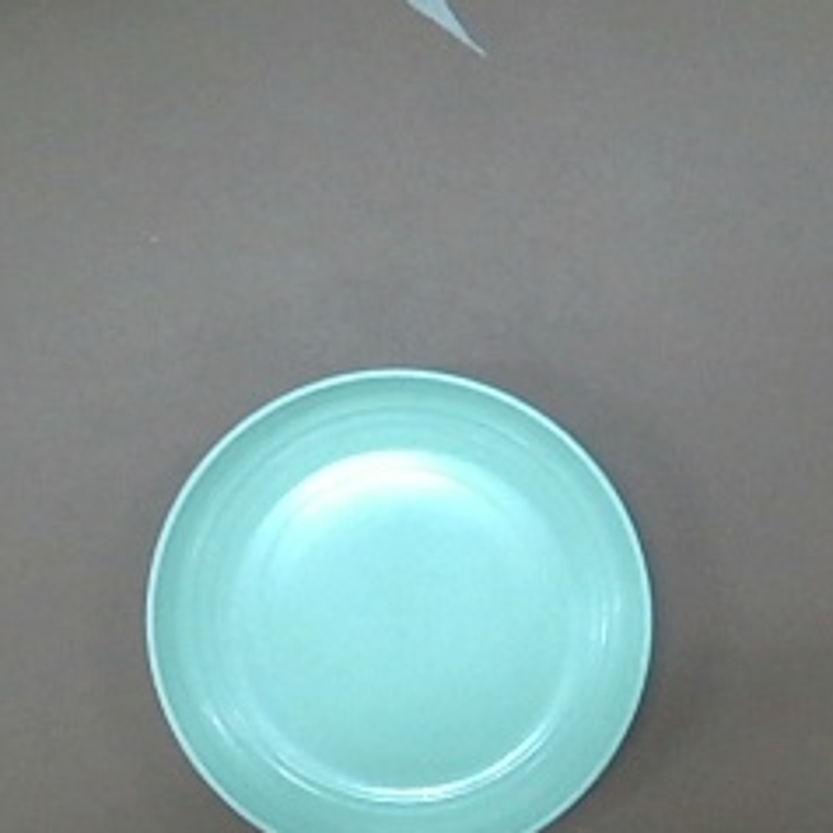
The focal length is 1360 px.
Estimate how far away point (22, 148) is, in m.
0.544
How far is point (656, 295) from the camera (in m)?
0.541
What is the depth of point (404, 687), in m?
0.550
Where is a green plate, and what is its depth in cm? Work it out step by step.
Location: (400, 621)
Edges: (145, 621), (652, 621)
Size in the image = 652 - 145 = 507 px
Actual size ~ 19.9 cm
Distance from the camera = focal length * actual size / size in the image = 1360 * 19.9 / 507 = 53.4 cm
